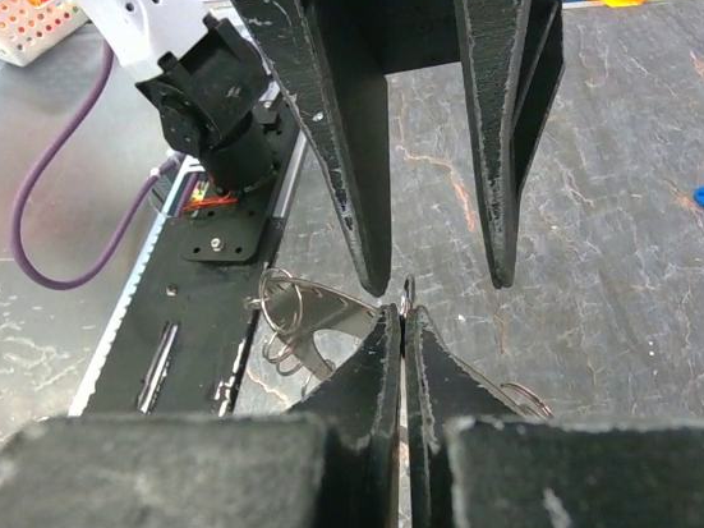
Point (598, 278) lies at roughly 15 in from the camera.
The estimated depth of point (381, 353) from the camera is 4 in.
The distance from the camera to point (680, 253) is 15 in.
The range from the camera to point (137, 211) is 22 in.
